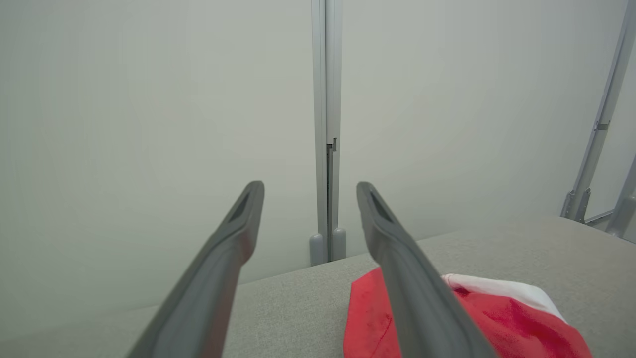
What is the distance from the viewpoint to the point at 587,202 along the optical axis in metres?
0.909

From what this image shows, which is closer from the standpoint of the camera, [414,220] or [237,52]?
[237,52]

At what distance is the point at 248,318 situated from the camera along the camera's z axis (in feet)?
0.953

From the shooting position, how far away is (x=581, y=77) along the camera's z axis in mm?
763

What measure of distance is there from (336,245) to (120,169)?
1.741 ft

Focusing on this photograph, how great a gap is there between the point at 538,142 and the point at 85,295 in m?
1.353

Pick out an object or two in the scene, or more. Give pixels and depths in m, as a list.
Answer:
- garment (514, 327): 0.170 m

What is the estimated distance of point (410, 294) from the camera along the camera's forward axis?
0.060 metres

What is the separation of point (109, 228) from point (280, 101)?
45.3 cm

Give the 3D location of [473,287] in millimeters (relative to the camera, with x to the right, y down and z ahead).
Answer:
(140, 104, 214)

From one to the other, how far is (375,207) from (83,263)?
2.293 feet

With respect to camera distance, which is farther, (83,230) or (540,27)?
(540,27)

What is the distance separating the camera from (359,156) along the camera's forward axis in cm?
62.3

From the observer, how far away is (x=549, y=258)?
0.364 meters

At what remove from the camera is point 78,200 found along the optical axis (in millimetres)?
470

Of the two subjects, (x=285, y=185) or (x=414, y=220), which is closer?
(x=285, y=185)

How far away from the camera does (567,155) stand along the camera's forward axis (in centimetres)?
86.1

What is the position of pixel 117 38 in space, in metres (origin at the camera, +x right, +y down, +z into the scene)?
(-0.350, -0.233, 0.412)
